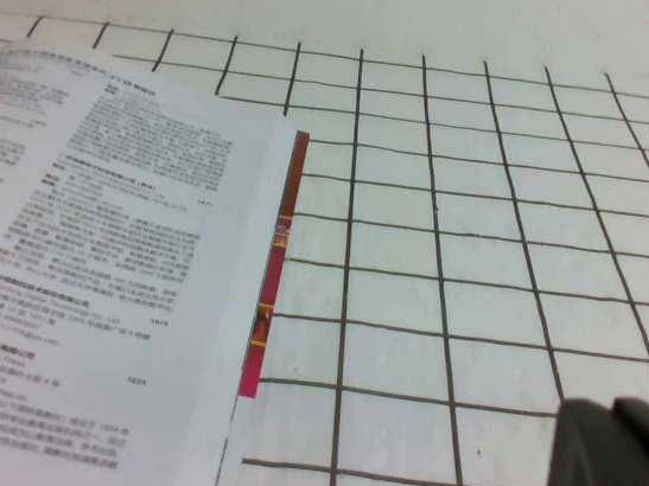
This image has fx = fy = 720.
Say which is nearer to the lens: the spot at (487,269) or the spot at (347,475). The spot at (347,475).
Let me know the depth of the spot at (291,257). 36 centimetres.
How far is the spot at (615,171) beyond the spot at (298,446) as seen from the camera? 19 centimetres.
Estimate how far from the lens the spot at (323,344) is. 32 centimetres.
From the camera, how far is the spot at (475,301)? 36 centimetres.
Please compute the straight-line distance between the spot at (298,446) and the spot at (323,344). 6 centimetres.
